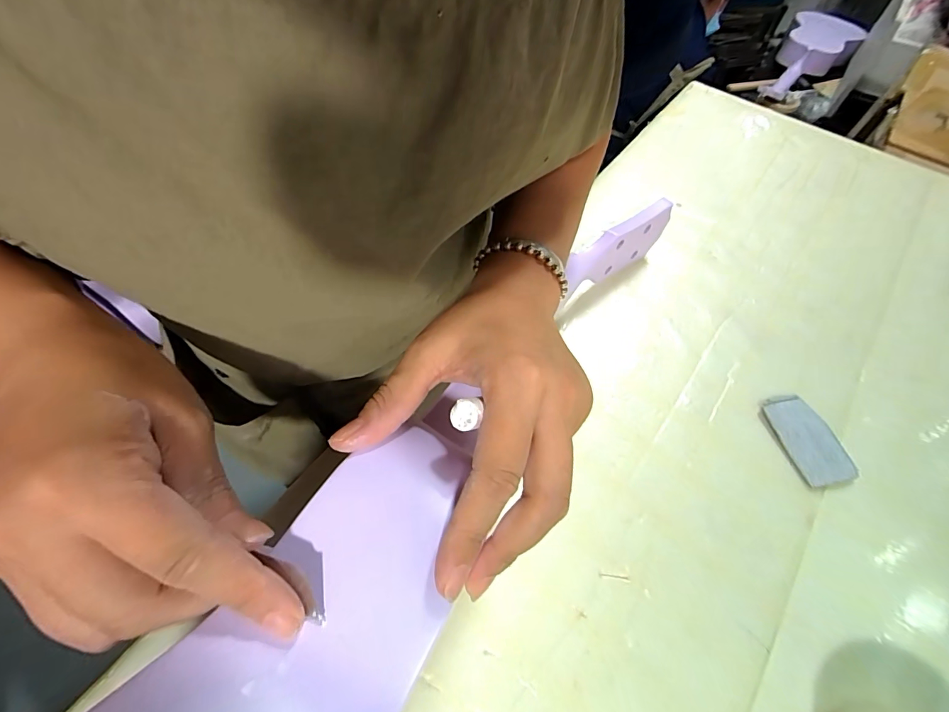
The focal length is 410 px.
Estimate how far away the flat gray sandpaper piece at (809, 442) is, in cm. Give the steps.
Edges: (776, 396), (837, 486)
Real span: about 8.8 cm
Span in the image = sqrt((837 - 776)^2 + (486 - 396)^2) = 109 px
Depth = focal length * real span / span in the image = 410 * 8.8 / 109 = 33.1 cm
